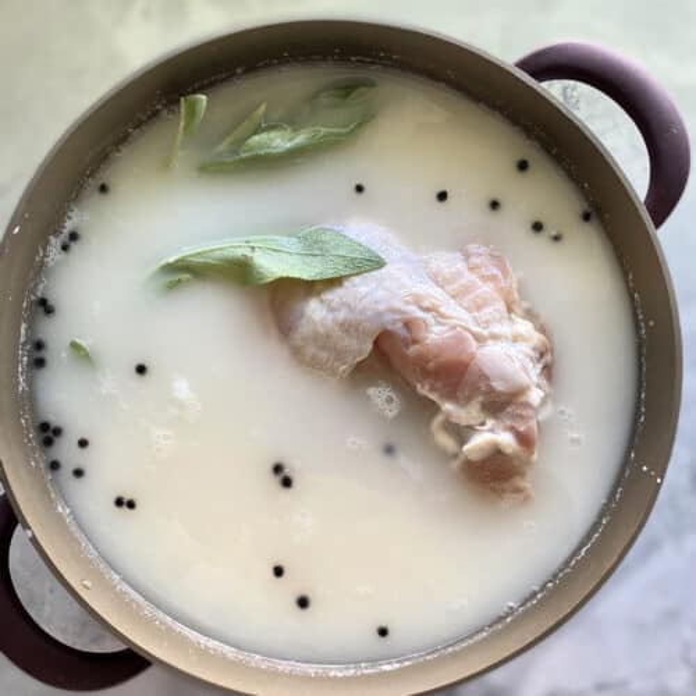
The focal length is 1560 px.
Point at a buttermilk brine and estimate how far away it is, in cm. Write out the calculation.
Position in the image: (288, 437)
Opposite edges: (38, 425), (631, 337)
Span in pixels = √((631 - 38)² + (425 - 337)²) = 599 px
Actual span ≈ 23.7 cm
Depth = focal length × actual span / span in pixels = 1560 × 23.7 / 599 = 61.7 cm
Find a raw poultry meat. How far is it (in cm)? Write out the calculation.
Position in the image: (436, 347)
Opposite edges: (288, 280), (536, 419)
Span in pixels = √((536 - 288)² + (419 - 280)²) = 284 px
Actual span ≈ 10.9 cm
Depth = focal length × actual span / span in pixels = 1560 × 10.9 / 284 = 59.9 cm
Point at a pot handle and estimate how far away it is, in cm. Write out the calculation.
Position in the image: (634, 105)
Opposite edges: (567, 43), (686, 180)
Span in pixels = √((686 - 567)² + (180 - 43)²) = 181 px
Actual span ≈ 7.0 cm
Depth = focal length × actual span / span in pixels = 1560 × 7.0 / 181 = 60.3 cm
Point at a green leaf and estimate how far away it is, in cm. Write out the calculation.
Position in the image: (277, 258)
Opposite edges: (160, 263), (377, 255)
Span in pixels = √((377 - 160)² + (263 - 255)²) = 217 px
Actual span ≈ 8.4 cm
Depth = focal length × actual span / span in pixels = 1560 × 8.4 / 217 = 60.4 cm
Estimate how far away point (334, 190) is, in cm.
62.3
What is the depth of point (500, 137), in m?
0.627
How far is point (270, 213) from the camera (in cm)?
62.1
